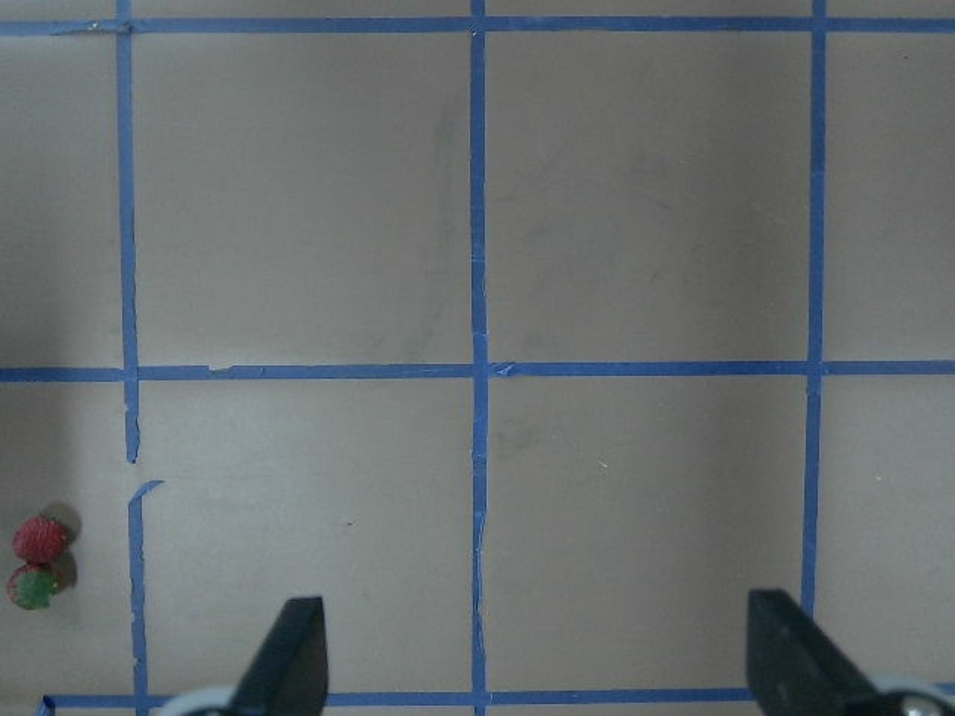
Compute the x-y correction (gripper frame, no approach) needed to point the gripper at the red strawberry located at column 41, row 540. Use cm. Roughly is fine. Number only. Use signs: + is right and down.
[-31, 10]
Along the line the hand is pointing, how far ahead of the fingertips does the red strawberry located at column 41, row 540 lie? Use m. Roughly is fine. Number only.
0.30
